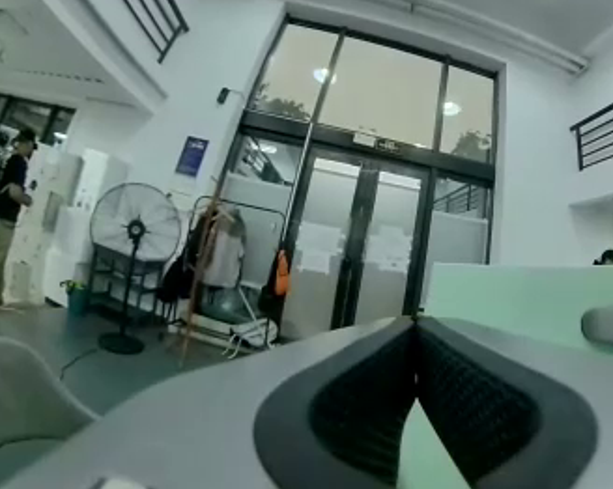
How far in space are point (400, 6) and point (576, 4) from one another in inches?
107.06

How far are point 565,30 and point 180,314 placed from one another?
6.53 metres

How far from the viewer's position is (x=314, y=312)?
3.20 meters

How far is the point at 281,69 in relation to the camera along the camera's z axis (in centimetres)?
337.3

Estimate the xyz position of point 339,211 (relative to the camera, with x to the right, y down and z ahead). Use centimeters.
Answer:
(35.8, -36.4, 320.3)

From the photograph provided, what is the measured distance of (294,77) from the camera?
3.35 meters

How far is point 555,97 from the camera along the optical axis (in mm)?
2581

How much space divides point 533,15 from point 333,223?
4.49 meters

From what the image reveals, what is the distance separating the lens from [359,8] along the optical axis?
9.674ft

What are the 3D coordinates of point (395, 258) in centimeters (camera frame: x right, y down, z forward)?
(98.8, 18.2, 314.1)

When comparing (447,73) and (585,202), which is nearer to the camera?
(585,202)

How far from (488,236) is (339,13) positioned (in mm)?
3633

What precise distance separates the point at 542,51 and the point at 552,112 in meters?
0.95

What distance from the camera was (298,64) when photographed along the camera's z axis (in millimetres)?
3362

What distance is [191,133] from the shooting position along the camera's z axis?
3.12m

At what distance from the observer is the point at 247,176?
11.015ft

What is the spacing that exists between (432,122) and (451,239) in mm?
1590

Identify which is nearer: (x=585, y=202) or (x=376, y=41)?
(x=585, y=202)

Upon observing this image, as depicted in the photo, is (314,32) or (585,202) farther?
(314,32)

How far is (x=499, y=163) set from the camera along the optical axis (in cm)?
284.6

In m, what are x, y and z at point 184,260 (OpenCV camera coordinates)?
(-1.197, 0.176, 2.900)
